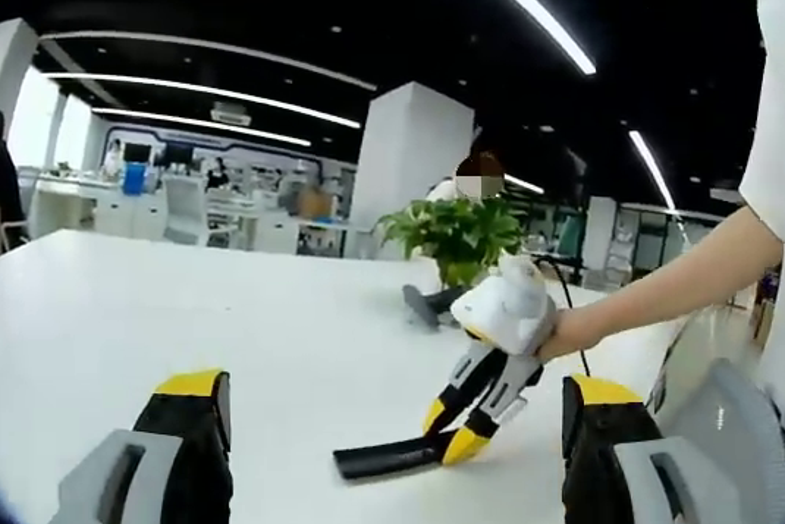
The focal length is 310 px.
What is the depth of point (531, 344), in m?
0.231
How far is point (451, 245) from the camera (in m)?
0.713
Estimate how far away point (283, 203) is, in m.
3.180
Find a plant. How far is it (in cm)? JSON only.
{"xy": [464, 234], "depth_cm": 68.3}
